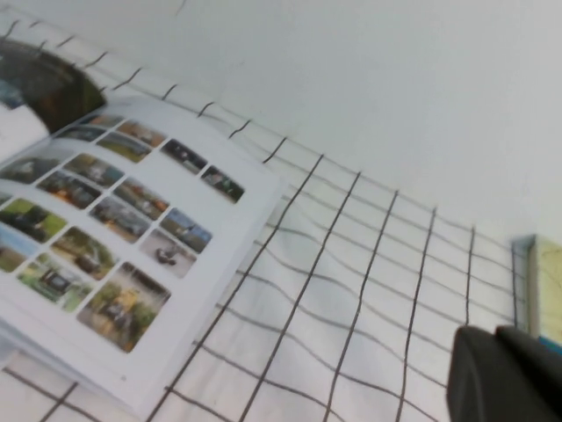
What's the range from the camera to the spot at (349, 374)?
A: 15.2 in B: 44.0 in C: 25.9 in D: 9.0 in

A

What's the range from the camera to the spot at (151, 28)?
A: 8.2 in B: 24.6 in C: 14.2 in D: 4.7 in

B

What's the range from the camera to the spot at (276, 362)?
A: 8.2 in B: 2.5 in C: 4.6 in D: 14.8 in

D

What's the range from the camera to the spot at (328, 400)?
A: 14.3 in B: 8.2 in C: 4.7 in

A

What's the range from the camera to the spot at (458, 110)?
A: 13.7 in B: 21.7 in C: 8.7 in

B

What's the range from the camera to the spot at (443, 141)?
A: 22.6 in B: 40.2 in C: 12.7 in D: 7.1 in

A

